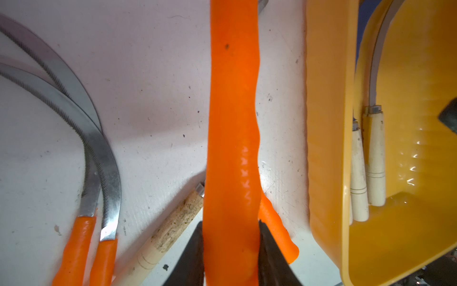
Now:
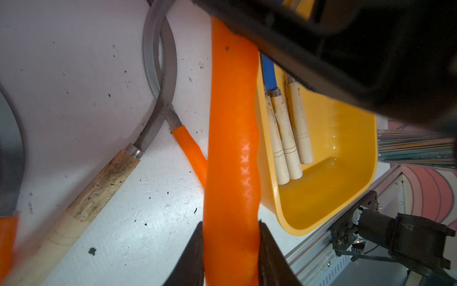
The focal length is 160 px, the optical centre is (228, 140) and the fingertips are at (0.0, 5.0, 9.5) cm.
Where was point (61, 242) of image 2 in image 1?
[147, 267]
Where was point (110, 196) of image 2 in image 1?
[183, 231]
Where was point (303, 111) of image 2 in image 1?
[383, 147]
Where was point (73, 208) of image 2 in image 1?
[156, 241]
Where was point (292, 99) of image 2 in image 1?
[370, 133]
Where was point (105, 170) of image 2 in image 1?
[180, 208]
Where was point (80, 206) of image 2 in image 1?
[161, 240]
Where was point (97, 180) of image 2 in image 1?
[174, 218]
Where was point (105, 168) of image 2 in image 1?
[180, 206]
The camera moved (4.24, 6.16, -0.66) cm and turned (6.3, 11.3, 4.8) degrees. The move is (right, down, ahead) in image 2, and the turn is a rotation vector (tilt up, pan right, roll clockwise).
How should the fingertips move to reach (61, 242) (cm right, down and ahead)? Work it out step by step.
Match in image 1: (147, 267)
Lens distortion: small
Without the rotation = (147, 267) rotated by (-6.3, -11.3, -4.8) degrees = (105, 330)
Shift in y = 330 - 242 = 88 px
Pixels from centre = 330 - 140 = 190 px
Depth = (focal length * move down - pixels from centre * move ahead) / shift = (160 * 6.16 - 190 * (-0.66)) / 88 = (985.6 - (-125.4)) / 88 = 1111 / 88 = 12.6 cm
Right of the camera: about -13.3 cm
Down from the camera: about 7.5 cm
From the fingertips = (right, down, depth) - fingertips = (-13.3, 7.5, 12.6) - (0.0, 5.0, 9.5) = (-13.3, 2.5, 3.1) cm
If I closed now, would that point be between the fingertips? no
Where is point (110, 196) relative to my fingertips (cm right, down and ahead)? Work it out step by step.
Match in image 1: (183, 231)
Lens distortion: small
Without the rotation = (183, 231) rotated by (-6.3, -11.3, -4.8) degrees = (151, 270)
Shift in y = 270 - 196 = 74 px
Pixels from centre = 270 - 140 = 130 px
Depth = (focal length * move down - pixels from centre * move ahead) / shift = (160 * 6.16 - 130 * (-0.66)) / 74 = (985.6 - (-85.8)) / 74 = 1071.4 / 74 = 14.5 cm
Right of the camera: about -10.7 cm
Down from the camera: about 4.8 cm
From the fingertips = (right, down, depth) - fingertips = (-10.7, 4.8, 14.5) - (0.0, 5.0, 9.5) = (-10.7, -0.2, 5.0) cm
If I closed now, would that point be between the fingertips? no
